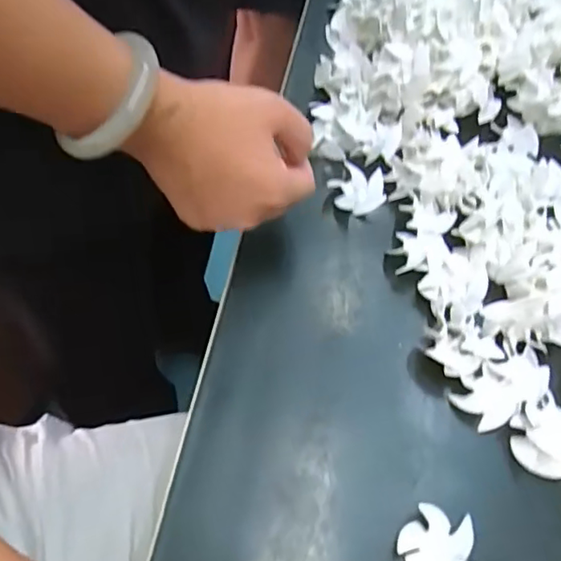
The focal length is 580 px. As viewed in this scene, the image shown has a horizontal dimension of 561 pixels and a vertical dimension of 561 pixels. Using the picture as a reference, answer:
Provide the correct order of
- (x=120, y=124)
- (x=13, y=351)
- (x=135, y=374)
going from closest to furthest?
(x=120, y=124), (x=13, y=351), (x=135, y=374)

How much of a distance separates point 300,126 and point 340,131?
0.112m

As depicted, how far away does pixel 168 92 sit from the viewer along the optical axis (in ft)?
1.001

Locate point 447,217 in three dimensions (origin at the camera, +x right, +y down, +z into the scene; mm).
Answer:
(121, -46, 419)

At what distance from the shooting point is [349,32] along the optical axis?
1.616 feet

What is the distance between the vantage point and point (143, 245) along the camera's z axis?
695mm

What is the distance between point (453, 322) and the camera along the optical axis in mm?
362

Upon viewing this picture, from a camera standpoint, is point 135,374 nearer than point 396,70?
No

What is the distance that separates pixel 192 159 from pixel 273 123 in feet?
0.172

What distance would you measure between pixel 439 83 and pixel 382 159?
0.072 m

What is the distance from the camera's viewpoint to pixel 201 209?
0.353 meters

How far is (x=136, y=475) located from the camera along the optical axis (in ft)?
1.572

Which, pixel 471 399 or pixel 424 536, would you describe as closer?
pixel 424 536

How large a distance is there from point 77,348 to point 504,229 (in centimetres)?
57.7

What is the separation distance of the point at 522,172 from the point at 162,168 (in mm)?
265

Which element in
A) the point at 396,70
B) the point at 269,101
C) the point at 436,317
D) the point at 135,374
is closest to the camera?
the point at 269,101

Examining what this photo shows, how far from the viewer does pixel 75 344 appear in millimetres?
762

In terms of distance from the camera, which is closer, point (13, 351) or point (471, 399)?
point (471, 399)

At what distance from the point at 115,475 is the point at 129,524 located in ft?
0.140

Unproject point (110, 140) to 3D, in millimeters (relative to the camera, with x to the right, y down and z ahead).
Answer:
(-86, -70, 296)

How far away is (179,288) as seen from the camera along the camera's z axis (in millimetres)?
762

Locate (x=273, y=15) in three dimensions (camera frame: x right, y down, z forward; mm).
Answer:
(-10, -382, 846)

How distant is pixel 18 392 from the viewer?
30.06 inches
